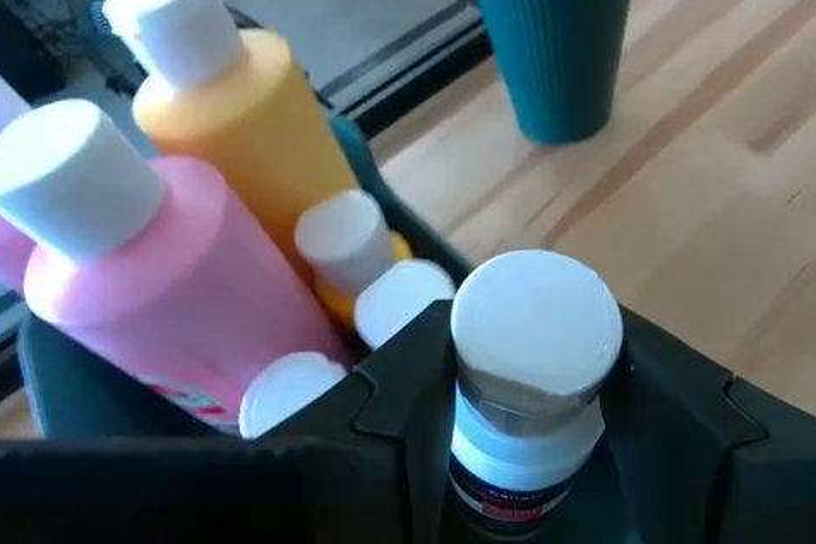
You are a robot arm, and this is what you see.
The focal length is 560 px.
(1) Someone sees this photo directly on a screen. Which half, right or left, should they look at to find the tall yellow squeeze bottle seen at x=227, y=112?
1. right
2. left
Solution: 2. left
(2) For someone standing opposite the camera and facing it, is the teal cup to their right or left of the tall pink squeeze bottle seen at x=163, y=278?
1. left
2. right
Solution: 1. left
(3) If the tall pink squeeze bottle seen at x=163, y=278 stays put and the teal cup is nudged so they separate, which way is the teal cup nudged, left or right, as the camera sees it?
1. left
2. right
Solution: 2. right
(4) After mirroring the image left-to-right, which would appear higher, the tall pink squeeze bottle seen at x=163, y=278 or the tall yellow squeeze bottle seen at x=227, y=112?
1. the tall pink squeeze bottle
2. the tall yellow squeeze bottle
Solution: 2. the tall yellow squeeze bottle
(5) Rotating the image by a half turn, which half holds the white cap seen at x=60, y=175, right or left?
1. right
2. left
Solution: 1. right
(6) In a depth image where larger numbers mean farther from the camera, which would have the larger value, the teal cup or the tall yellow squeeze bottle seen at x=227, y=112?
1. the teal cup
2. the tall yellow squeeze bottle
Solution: 1. the teal cup
